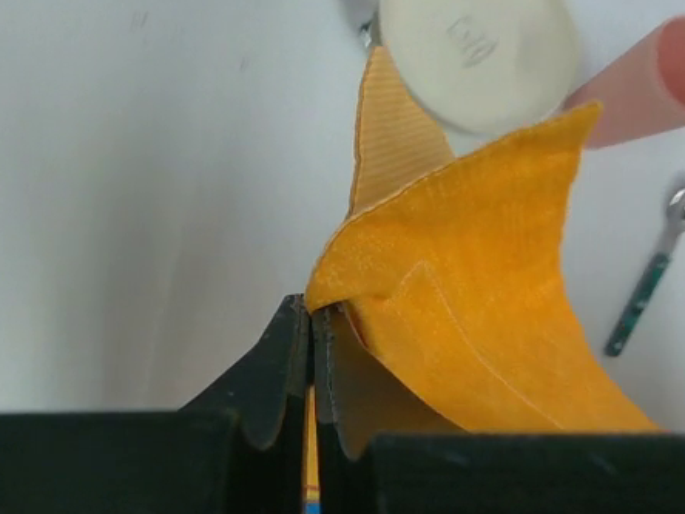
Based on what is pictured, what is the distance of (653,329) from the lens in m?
0.609

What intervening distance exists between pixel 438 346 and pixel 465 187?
0.043m

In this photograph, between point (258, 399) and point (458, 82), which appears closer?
point (258, 399)

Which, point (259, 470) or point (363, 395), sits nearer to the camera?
point (259, 470)

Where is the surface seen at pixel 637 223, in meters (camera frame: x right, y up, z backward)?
(0.299, 0.035, -0.625)

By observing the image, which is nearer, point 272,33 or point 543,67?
point 272,33

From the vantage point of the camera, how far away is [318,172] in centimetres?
52.8

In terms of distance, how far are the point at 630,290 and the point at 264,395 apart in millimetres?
600

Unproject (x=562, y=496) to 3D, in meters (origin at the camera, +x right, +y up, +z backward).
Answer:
(0.011, -0.013, -0.033)

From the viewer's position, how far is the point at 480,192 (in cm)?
14.9

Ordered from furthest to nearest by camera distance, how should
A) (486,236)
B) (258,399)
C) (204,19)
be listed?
(204,19), (486,236), (258,399)

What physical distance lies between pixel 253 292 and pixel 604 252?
35.1 cm

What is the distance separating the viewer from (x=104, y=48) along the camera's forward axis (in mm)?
485

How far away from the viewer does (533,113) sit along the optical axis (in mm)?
599

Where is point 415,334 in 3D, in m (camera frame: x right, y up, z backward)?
(0.019, -0.020, -0.158)

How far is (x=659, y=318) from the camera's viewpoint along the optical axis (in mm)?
613

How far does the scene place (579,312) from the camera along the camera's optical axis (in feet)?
1.924

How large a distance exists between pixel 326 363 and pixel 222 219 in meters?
0.410

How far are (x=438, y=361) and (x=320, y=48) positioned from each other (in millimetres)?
446

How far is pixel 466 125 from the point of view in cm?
57.8

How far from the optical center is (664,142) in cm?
65.2

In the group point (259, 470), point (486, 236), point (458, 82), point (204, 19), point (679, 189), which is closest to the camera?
point (259, 470)

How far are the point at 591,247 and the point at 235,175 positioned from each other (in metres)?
0.354
